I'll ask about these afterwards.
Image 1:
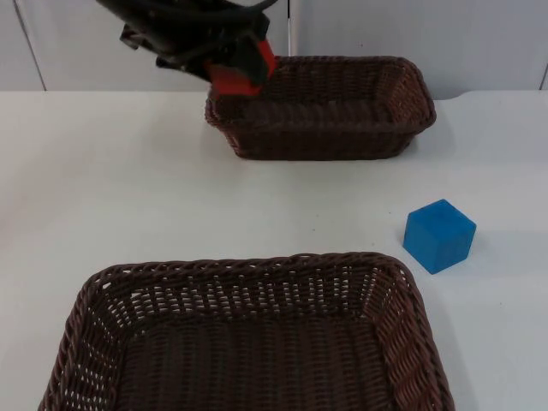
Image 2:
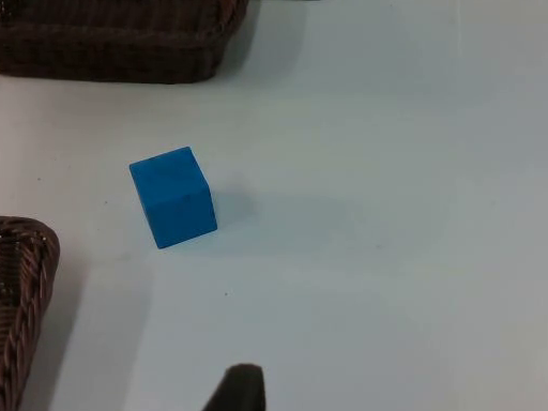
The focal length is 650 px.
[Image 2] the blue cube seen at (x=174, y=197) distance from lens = 0.471 meters
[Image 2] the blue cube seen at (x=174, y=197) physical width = 0.050 meters
